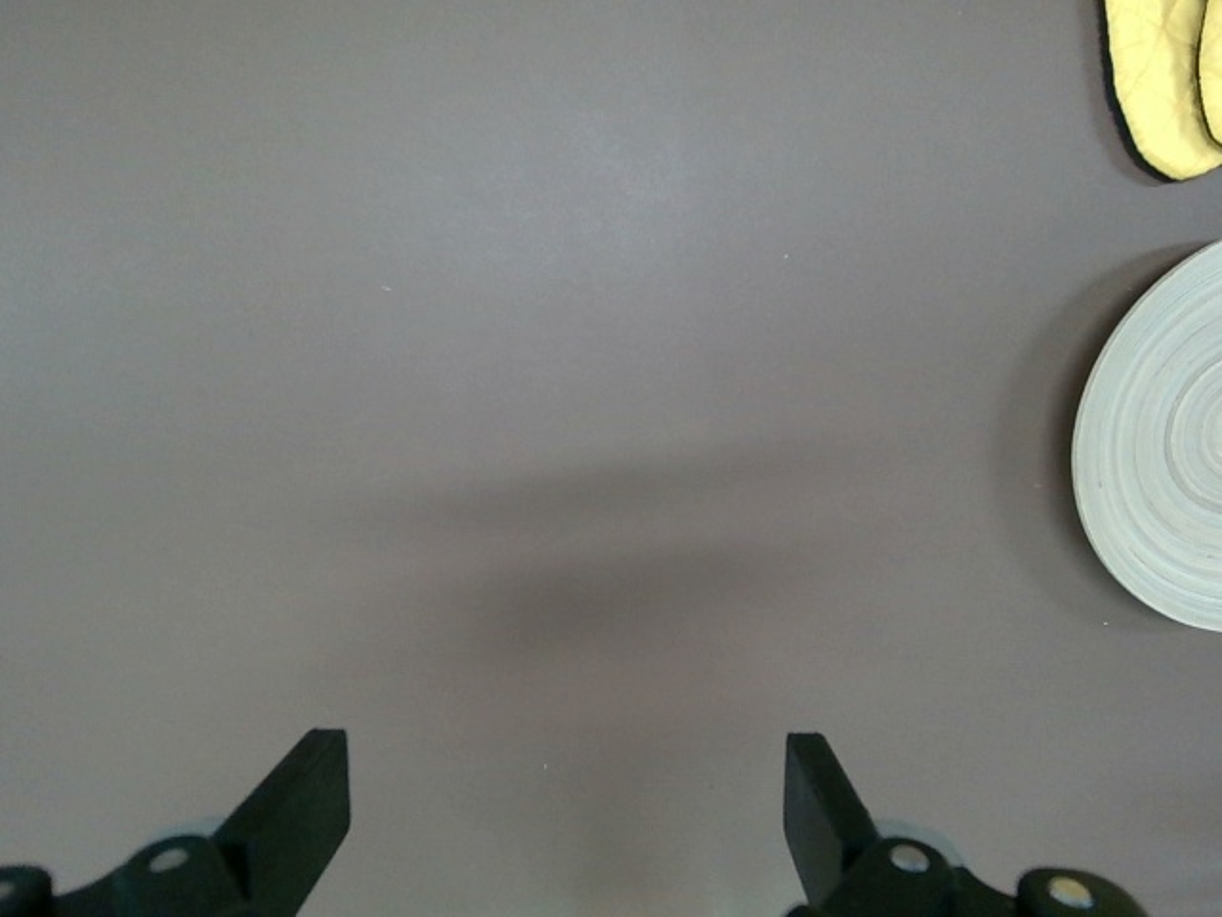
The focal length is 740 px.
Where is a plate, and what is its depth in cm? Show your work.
Pixel: (1148, 430)
Edge pixels: (1147, 293), (1147, 602)
Size in pixels = 602 − 293 = 309 px
Real size ≈ 22.6 cm
Distance from the camera = focal length × real size ÷ size in pixels = 740 × 22.6 ÷ 309 = 54.1 cm
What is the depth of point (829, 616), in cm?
57.0
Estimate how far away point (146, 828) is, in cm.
59.9
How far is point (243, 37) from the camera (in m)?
0.483
